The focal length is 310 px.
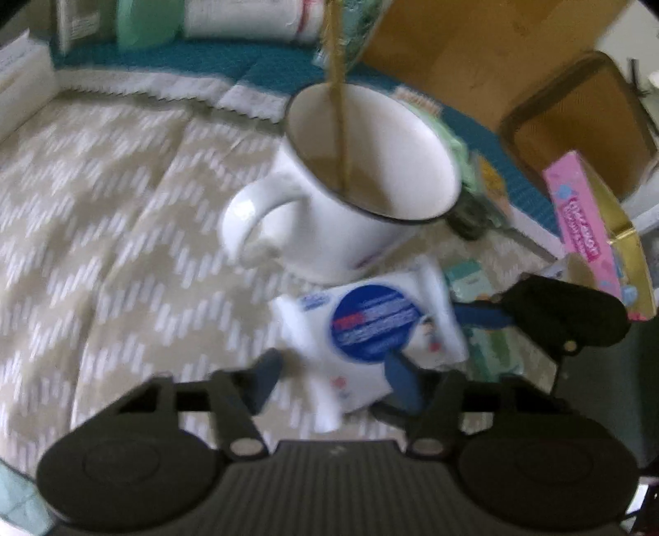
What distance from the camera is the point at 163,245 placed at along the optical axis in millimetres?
153

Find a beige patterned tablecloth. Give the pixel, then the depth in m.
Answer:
(103, 214), 0.142 m

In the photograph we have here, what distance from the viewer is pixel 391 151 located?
164 millimetres

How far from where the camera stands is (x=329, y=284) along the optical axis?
17.8cm

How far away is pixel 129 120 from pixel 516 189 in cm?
42.2

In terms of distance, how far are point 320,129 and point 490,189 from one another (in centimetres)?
20.0

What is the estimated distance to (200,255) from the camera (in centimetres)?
16.0

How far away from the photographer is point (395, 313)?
6.90 inches

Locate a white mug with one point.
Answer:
[349,198]

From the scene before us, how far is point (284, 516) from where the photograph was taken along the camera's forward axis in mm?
37

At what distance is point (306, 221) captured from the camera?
0.127 meters

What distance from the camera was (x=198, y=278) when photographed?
155 millimetres

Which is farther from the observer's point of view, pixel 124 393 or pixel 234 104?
pixel 234 104

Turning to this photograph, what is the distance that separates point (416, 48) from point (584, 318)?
39.8 centimetres

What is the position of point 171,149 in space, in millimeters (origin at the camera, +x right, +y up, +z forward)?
(-113, 89, 174)

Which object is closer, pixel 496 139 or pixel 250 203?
pixel 250 203

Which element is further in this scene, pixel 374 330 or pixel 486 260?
pixel 486 260

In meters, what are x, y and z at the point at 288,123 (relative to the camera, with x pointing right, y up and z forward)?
(-0.019, 0.062, 0.109)

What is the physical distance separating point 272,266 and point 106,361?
110 millimetres
